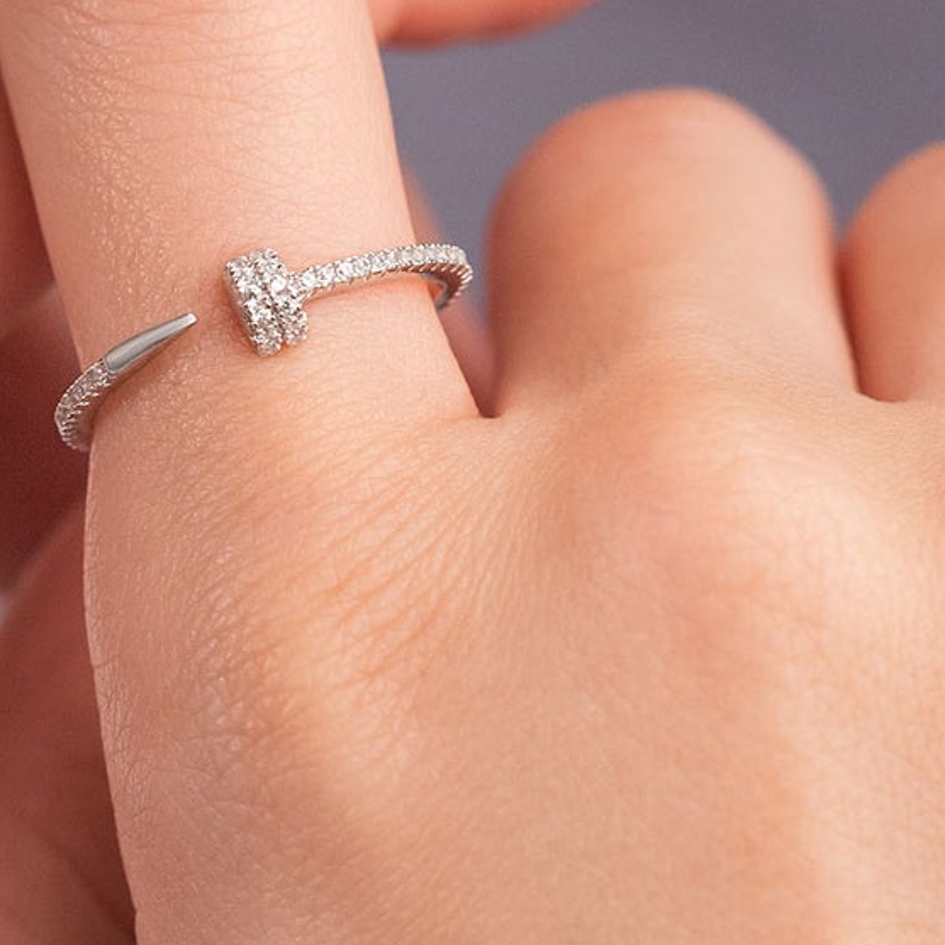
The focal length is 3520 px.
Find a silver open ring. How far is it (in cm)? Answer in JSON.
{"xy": [260, 316], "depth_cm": 16.0}
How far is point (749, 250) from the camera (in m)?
0.172
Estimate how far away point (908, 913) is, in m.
0.146
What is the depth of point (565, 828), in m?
0.147
